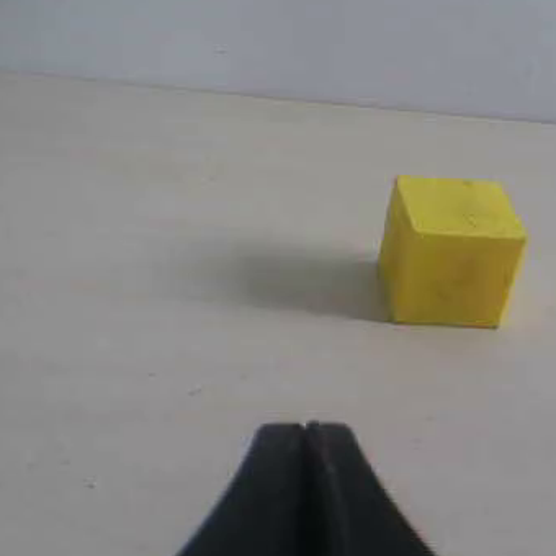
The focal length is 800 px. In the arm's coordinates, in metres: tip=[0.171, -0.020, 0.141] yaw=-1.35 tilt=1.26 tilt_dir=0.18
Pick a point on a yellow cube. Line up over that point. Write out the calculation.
Yellow cube: pixel (452, 252)
Spot straight below the gripper: below the image
Error right in the image ≈ 0.088 m
Error up in the image ≈ 0.245 m
Image right, in the arm's axes = (cos(yaw), sin(yaw)) = (cos(-1.35), sin(-1.35)) = (0.219, -0.976)
Image up, in the arm's axes = (-sin(yaw), cos(yaw)) = (0.976, 0.219)
Move = error right · image right + error up · image up = 0.088 · (0.219, -0.976) + 0.245 · (0.976, 0.219) = (0.258, -0.032) m
Target = tip + move = (0.171, -0.020) + (0.258, -0.032) = (0.429, -0.052) m
Length of the move = √(0.258² + (-0.032)²) = 0.260 m
Lined up before the move (within 0.02 m)? 0.260 ≥ 0.02, so no
